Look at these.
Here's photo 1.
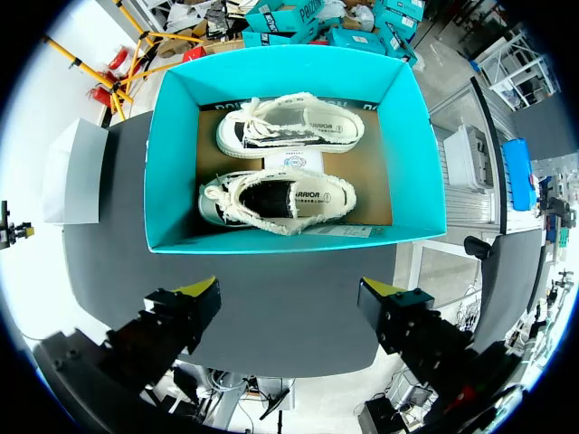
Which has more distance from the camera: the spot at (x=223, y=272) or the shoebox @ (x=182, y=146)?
The spot at (x=223, y=272) is more distant.
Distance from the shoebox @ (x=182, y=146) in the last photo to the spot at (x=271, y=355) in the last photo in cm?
I get 47.8cm.
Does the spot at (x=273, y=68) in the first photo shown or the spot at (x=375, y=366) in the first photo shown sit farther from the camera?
I'd go with the spot at (x=375, y=366) in the first photo shown.
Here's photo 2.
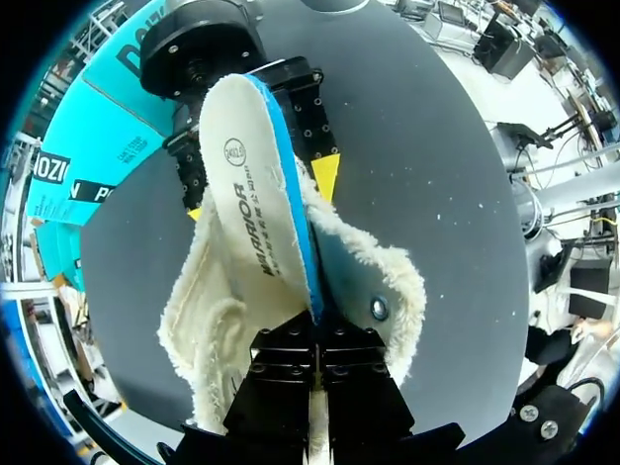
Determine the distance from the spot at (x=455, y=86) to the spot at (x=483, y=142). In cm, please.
Approximately 8.3cm.
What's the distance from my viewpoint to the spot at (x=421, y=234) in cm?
14.9cm from the camera.
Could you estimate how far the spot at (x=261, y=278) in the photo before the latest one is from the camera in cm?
Looks like 34.9cm.
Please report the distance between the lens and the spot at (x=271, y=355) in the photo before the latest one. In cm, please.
35.3cm or so.
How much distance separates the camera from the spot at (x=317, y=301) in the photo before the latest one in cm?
Looks like 35.0cm.
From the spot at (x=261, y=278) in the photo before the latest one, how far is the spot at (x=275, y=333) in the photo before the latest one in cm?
That's roughly 13.3cm.
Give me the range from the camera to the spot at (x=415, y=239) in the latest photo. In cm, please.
That's 15.0cm.
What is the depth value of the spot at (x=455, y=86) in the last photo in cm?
It's about 15.9cm away.
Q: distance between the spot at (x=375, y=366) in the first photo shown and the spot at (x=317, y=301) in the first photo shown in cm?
About 147.0cm apart.
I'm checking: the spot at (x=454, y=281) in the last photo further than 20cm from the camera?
No.
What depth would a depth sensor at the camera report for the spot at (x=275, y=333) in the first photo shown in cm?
I'd say 35.1cm.
